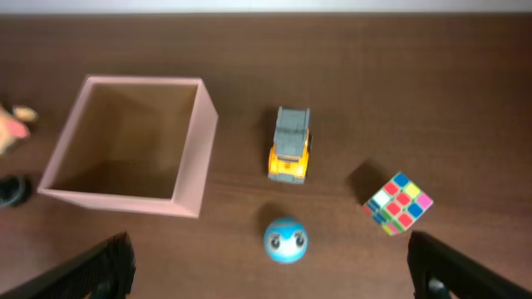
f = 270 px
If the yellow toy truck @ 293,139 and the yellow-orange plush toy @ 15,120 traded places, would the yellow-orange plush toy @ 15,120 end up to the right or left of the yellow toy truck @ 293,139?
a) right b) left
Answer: a
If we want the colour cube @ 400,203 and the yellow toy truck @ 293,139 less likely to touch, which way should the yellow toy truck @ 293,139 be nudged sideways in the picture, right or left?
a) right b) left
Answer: b
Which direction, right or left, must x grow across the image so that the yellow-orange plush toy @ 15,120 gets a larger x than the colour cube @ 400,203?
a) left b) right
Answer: a
